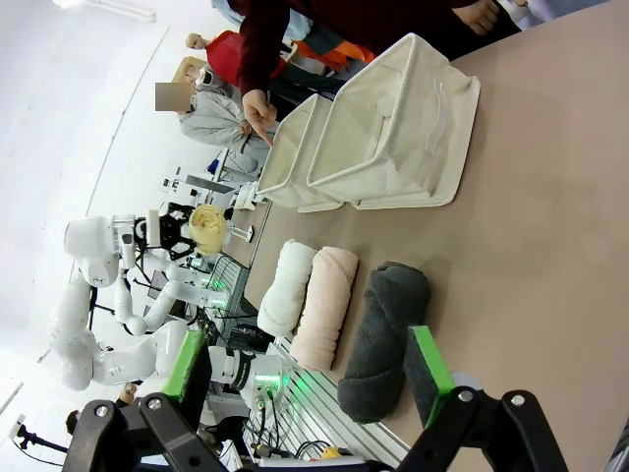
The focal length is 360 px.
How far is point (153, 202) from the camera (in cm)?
435.4
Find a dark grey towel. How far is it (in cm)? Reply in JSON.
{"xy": [398, 290], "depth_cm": 41.9}
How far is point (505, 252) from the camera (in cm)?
36.1
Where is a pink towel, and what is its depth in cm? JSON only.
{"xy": [313, 348], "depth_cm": 58.6}
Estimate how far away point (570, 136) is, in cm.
31.0
